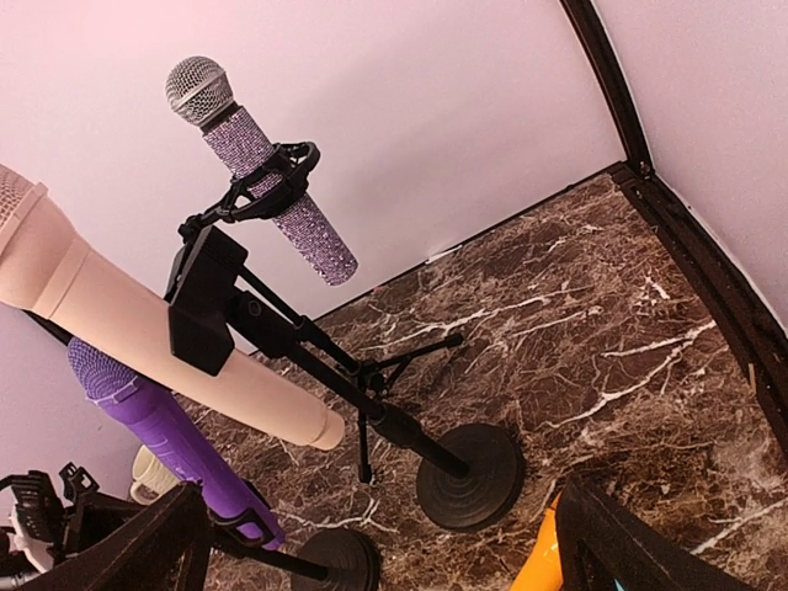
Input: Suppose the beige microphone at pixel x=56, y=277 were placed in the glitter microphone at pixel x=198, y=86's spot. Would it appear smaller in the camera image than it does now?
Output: yes
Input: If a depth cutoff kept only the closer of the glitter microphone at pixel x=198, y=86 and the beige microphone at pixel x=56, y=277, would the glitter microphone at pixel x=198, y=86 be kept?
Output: no
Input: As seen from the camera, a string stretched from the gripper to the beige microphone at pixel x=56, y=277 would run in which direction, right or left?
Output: left
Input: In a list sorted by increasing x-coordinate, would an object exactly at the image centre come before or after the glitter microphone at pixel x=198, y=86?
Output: after
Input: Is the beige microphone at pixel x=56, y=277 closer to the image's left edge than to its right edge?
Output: yes
